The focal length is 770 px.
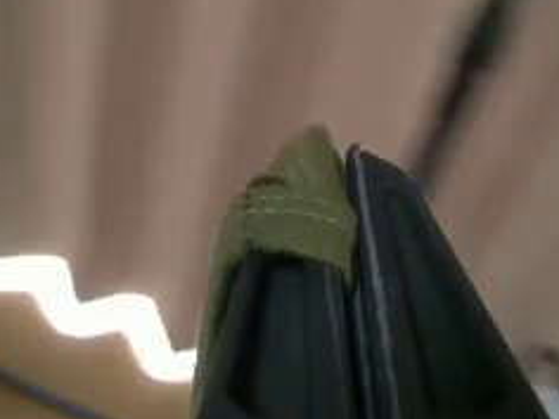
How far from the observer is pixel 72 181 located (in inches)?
41.08

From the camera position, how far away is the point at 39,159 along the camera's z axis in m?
1.05

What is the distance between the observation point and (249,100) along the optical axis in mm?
899

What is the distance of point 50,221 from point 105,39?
1.122 feet

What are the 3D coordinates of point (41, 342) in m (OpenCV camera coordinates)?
(-0.341, 0.191, 1.109)

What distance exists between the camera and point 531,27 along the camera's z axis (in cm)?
78.4

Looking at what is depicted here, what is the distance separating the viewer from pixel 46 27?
91.9 centimetres

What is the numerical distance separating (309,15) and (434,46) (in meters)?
0.14

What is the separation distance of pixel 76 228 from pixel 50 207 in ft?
0.16

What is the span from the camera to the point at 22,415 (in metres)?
1.02

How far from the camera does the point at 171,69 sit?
35.82 inches

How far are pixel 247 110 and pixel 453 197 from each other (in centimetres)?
26.9

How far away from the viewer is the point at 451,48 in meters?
0.80

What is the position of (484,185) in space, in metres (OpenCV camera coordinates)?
(0.243, -0.028, 0.913)

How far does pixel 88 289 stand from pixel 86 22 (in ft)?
1.48

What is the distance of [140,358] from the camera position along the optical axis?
1.12 m

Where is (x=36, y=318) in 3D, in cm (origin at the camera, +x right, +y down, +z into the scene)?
(-35.6, 16.0, 113.5)
